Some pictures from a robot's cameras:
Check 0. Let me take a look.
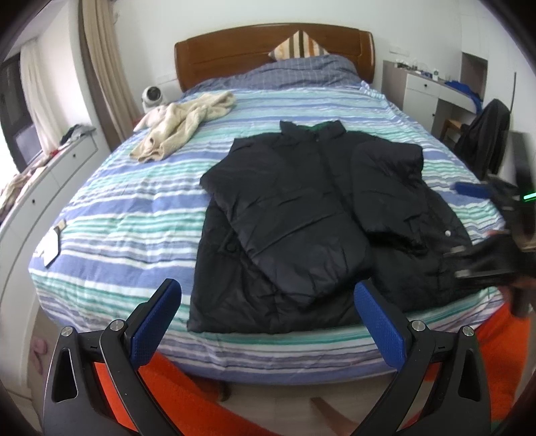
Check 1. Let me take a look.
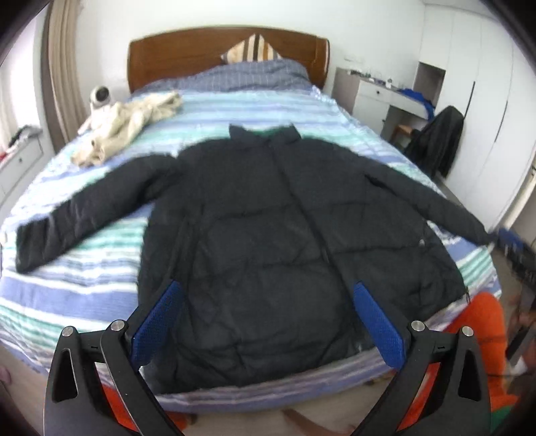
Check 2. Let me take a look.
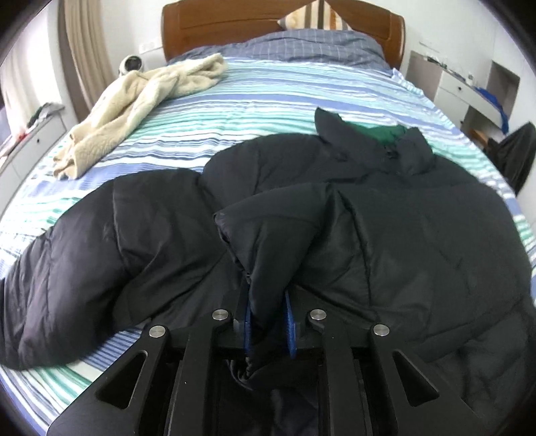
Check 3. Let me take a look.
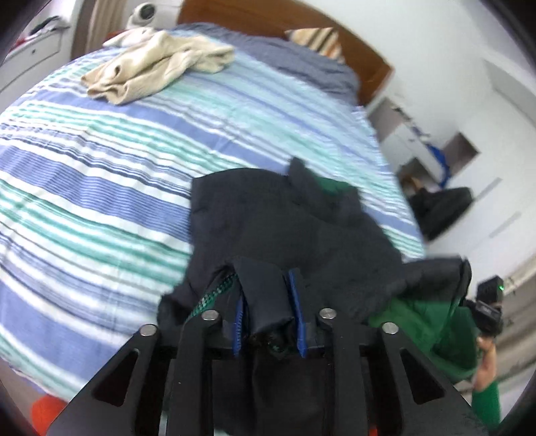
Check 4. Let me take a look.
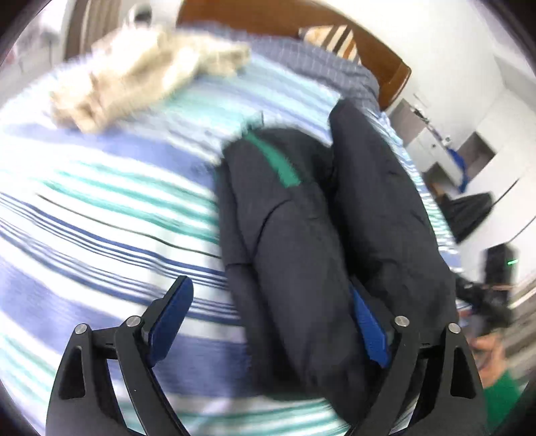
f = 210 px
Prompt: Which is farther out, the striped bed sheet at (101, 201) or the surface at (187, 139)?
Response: The surface at (187, 139)

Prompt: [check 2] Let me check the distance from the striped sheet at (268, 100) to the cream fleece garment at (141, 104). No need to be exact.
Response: 290 mm

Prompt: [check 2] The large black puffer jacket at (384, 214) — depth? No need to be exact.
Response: 170 mm

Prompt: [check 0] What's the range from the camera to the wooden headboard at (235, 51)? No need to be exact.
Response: 1304 mm

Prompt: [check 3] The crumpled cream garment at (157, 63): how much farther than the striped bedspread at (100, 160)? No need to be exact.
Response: 162 mm

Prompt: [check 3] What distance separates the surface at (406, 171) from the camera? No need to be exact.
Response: 1762 mm

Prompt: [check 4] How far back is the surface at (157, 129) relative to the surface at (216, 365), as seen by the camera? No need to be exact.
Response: 123 mm

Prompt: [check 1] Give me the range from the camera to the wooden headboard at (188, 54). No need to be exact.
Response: 1189 mm

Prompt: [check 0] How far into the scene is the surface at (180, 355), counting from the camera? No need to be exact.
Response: 259 mm

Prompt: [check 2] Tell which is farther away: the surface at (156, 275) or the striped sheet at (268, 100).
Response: The striped sheet at (268, 100)

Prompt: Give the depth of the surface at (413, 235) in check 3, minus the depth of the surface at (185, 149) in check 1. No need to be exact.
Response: 96 mm

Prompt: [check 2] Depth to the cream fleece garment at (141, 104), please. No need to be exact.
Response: 339 mm

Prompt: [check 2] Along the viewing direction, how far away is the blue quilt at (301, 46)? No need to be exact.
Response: 846 mm

